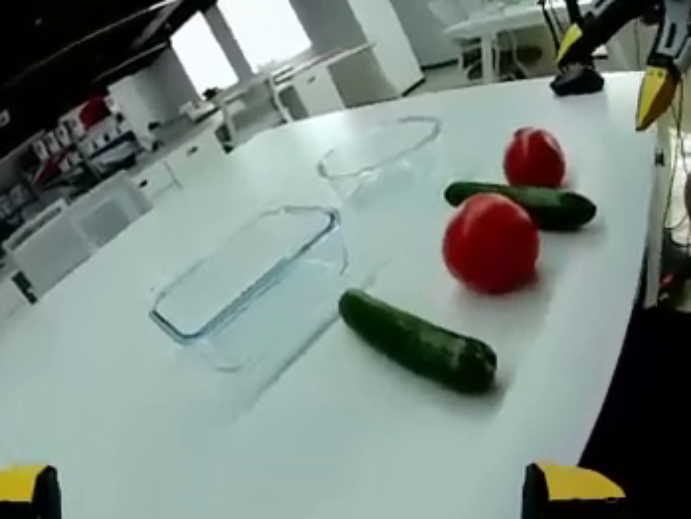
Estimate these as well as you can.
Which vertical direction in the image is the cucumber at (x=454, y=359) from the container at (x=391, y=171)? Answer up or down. Down
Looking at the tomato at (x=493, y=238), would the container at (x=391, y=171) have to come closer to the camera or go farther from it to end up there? Closer
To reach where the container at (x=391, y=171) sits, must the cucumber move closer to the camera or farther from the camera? Farther
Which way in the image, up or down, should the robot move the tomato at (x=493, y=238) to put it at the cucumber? Down
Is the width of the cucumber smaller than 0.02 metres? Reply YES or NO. NO
